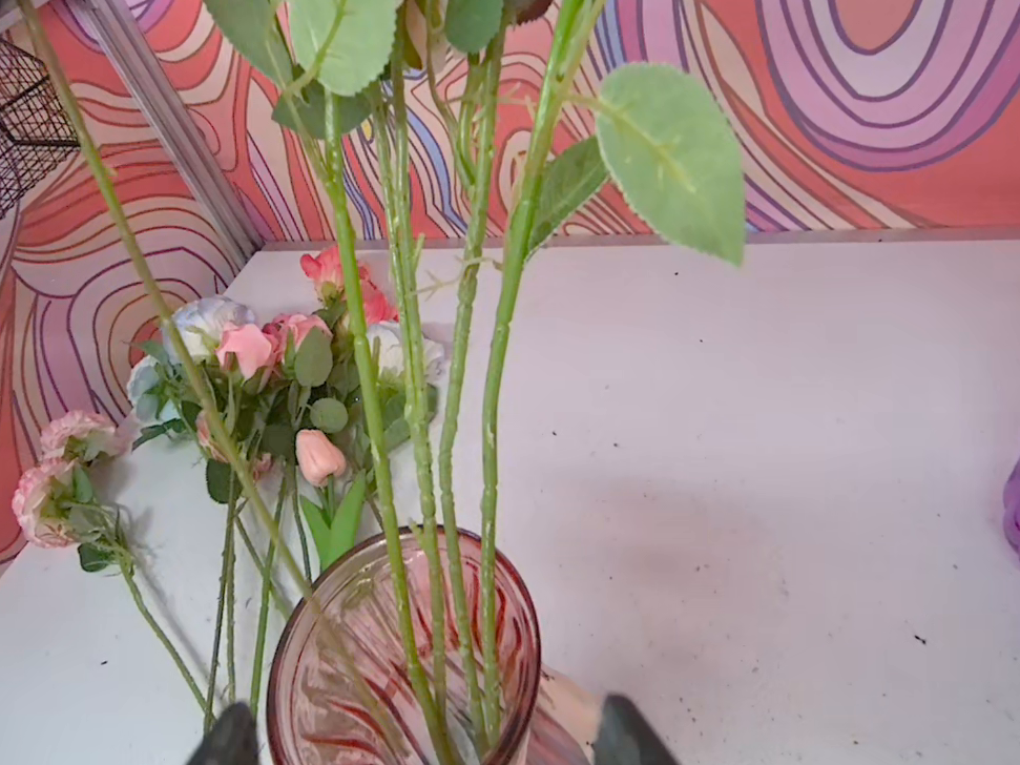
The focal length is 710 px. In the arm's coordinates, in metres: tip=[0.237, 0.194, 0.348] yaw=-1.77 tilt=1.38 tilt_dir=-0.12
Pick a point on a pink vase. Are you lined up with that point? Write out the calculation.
Pink vase: at (341, 753)
Where the gripper would land, going straight down: below the picture
Gap right in the picture ≈ -0.082 m
Gap up in the picture ≈ 0.066 m
Picture right, in the arm's axes = (cos(yaw), sin(yaw)) = (cos(-1.77), sin(-1.77)) = (-0.198, -0.980)
Picture up, in the arm's axes = (-sin(yaw), cos(yaw)) = (0.980, -0.198)
Move = gap right * picture right + gap up * picture up = -0.082 * (-0.198, -0.980) + 0.066 * (0.980, -0.198) = (0.081, 0.067) m
New position = tip + move = (0.237, 0.194) + (0.081, 0.067) = (0.318, 0.261) m
Length of the move = sqrt(0.081^2 + 0.067^2) = 0.105 m
Lined up (within 0.02 m)? 0.105 >= 0.02, so no
